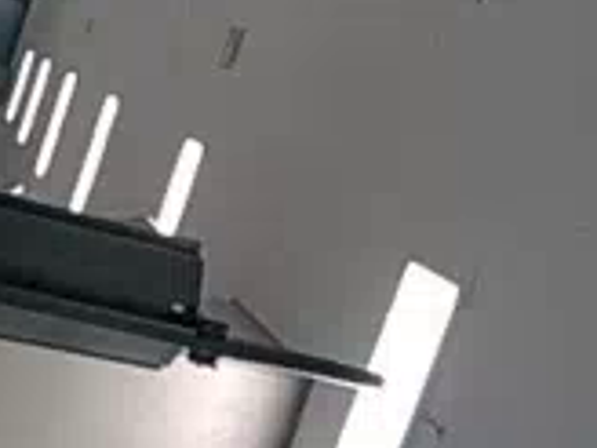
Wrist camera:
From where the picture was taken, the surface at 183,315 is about 1.85m away.
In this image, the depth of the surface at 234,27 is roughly 4.37m.
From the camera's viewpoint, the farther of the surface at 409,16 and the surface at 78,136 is the surface at 78,136.
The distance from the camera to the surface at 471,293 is 2.32m.
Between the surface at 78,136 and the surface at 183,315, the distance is 5.54m.
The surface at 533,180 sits 2.23m from the camera.
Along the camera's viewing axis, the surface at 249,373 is 2.76m out.
